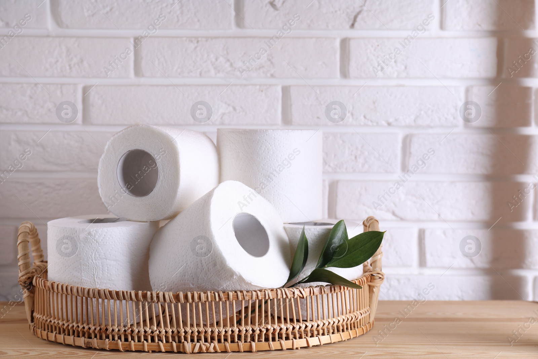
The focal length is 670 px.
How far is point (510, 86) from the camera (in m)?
0.862
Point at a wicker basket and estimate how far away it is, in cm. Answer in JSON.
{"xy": [194, 311], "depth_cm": 62.5}
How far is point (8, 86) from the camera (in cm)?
85.5
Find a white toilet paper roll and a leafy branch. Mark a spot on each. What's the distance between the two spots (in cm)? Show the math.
White toilet paper roll: at (222, 244), depth: about 61.0 cm
Leafy branch: at (336, 255), depth: about 66.4 cm
Gap across the image: about 11.0 cm
Depth gap = 66.4 - 61.0 = 5.4 cm
Total distance = sqrt(gap across the image^2 + depth gap^2) = sqrt(11.0^2 + 5.4^2) = 12.3 cm
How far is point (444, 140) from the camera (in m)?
0.867
